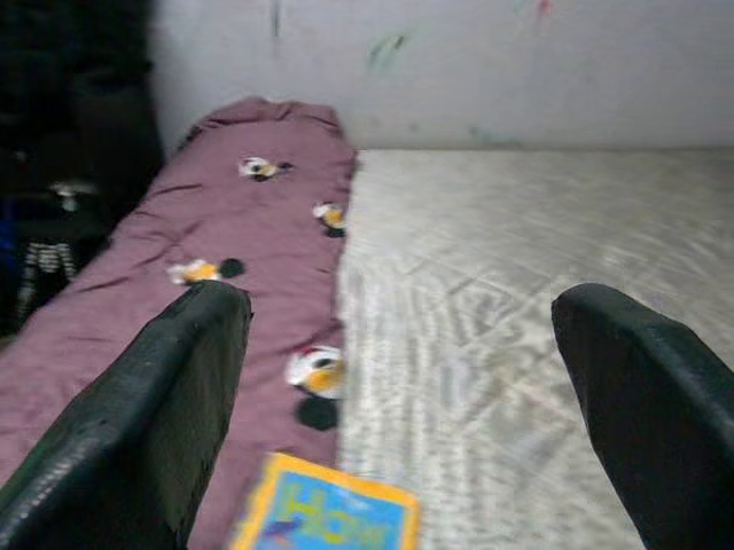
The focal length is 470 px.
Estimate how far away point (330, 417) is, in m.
0.554
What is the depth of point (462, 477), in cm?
50.1
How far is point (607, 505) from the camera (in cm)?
47.1
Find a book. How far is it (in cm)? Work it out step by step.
Position in the image: (327, 517)
Opposite edges: (249, 502), (419, 502)
Size in the image = 419 - 249 = 170 px
Physical size: about 16.7 cm
Distance = focal length * physical size / size in the image = 470 * 16.7 / 170 = 46.2 cm
